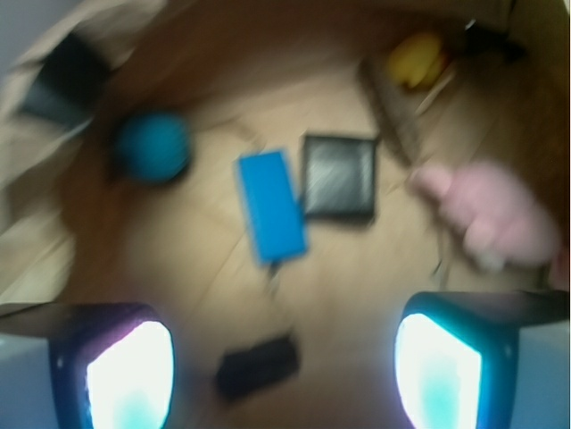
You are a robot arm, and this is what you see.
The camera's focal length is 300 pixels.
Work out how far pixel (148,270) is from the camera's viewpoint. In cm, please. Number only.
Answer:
18.7
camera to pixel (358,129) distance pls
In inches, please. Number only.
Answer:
7.4
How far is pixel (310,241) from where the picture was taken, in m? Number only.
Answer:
0.184
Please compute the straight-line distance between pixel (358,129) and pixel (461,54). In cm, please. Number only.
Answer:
8.5
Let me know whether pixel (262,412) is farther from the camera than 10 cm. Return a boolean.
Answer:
True
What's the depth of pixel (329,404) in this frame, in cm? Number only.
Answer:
17.5
